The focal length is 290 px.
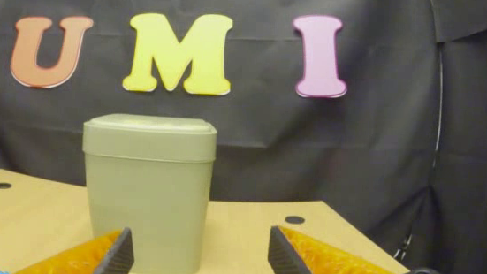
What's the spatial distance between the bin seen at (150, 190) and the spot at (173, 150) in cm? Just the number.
7.7
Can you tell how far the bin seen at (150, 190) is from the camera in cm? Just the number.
38.6
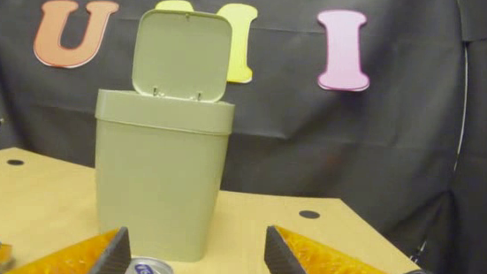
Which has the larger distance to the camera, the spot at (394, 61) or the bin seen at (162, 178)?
spot at (394, 61)
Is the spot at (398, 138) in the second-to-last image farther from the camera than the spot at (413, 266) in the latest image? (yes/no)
yes
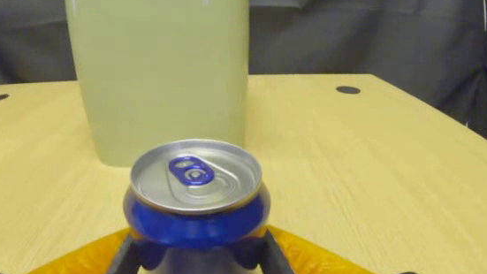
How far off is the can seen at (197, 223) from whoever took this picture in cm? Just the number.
9.4
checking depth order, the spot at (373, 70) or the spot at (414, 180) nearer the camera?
spot at (414, 180)
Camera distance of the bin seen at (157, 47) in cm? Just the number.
25.0
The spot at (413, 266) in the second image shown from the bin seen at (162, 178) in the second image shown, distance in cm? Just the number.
51.6
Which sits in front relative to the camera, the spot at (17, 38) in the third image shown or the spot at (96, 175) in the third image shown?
spot at (96, 175) in the third image shown
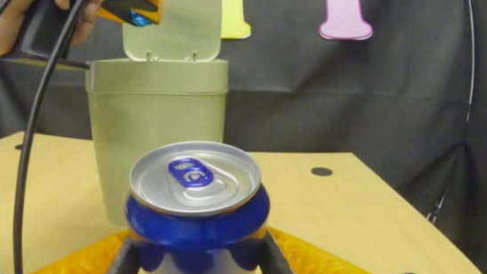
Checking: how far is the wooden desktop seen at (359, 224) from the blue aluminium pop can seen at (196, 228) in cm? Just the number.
45.6
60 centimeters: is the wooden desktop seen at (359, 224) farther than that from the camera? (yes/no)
no
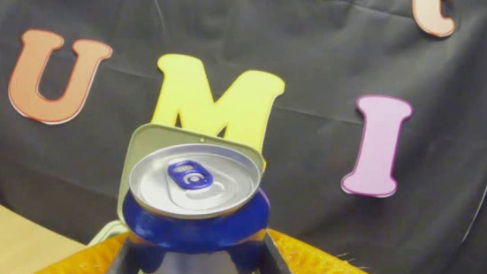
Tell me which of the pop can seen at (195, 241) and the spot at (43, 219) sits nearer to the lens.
pop can seen at (195, 241)
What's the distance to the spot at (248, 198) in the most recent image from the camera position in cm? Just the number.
10.7
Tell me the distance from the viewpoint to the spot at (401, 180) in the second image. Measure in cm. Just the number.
83.7
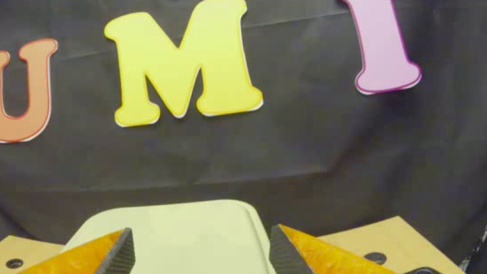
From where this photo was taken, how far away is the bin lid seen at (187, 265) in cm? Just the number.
22.5
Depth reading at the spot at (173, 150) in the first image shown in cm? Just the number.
38.2
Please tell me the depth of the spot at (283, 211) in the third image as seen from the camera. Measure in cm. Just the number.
25.4
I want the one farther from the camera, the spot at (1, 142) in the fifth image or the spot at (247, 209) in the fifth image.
spot at (1, 142) in the fifth image
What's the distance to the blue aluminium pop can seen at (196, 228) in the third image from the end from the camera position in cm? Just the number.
9.7
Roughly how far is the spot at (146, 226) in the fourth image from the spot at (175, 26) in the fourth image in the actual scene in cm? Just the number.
48.3
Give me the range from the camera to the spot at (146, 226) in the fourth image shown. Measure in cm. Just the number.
9.9
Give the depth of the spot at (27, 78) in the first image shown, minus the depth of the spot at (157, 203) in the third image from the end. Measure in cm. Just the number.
65.6
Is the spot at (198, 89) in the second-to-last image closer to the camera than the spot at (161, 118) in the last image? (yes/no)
no
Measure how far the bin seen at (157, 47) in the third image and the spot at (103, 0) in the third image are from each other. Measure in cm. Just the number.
7.7
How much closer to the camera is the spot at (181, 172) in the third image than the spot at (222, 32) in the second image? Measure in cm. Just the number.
41.7
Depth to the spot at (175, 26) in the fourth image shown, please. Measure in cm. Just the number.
48.5
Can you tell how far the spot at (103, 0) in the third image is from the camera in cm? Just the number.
21.2
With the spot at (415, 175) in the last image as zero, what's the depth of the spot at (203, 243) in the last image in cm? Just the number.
-36.8
